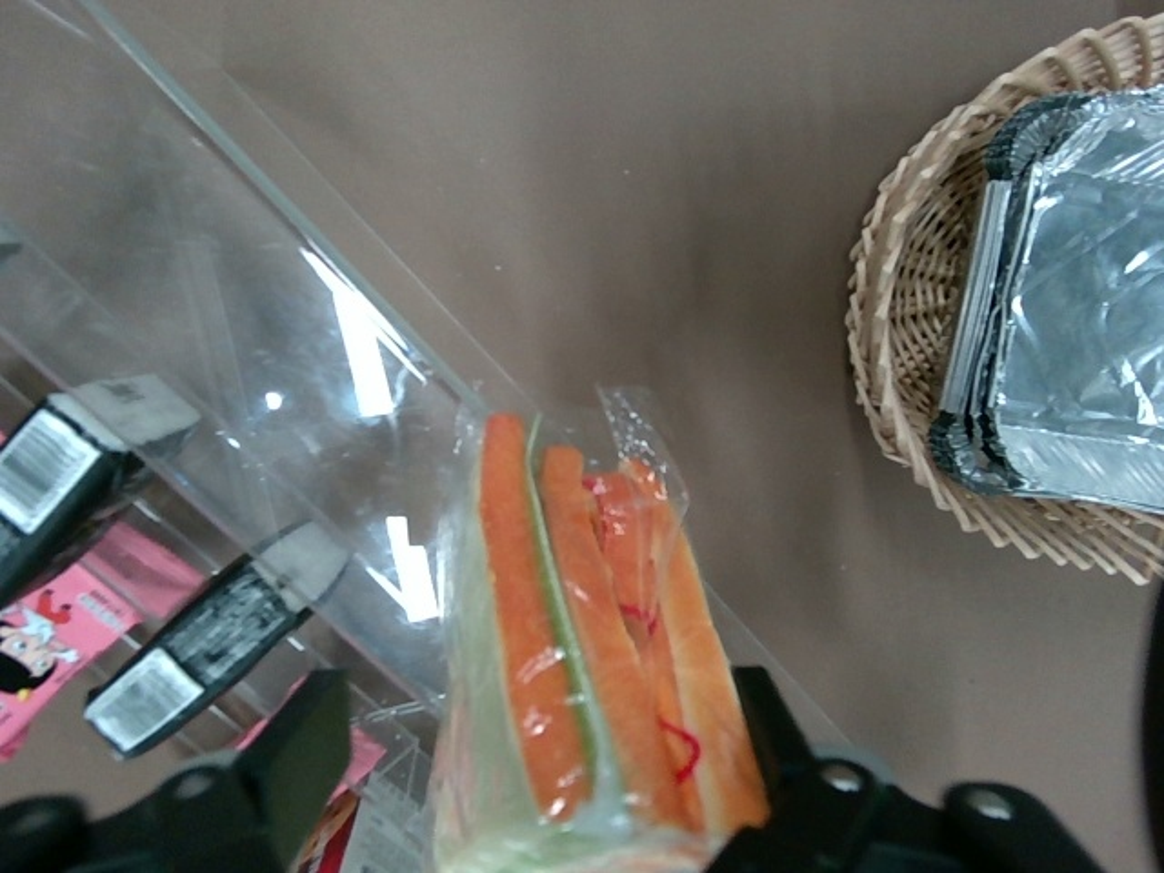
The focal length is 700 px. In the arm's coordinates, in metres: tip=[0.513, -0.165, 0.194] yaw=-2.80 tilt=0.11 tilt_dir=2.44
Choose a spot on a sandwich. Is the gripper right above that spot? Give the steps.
Sandwich: at (592, 682)
Spot straight below the gripper: (546, 678)
Gap right in the picture ≈ 0.010 m
Gap up in the picture ≈ 0.012 m
Picture right, in the arm's axes = (cos(yaw), sin(yaw)) = (cos(-2.80), sin(-2.80)) = (-0.942, -0.335)
Picture up, in the arm's axes = (-sin(yaw), cos(yaw)) = (0.335, -0.942)
Move = gap right * picture right + gap up * picture up = 0.010 * (-0.942, -0.335) + 0.012 * (0.335, -0.942) = (-0.005, -0.015) m
Target = tip + move = (0.513, -0.165) + (-0.005, -0.015) = (0.508, -0.180) m
Length of the move = sqrt((-0.005)^2 + (-0.015)^2) = 0.016 m
Lined up (within 0.02 m)? 0.016 < 0.02, so yes
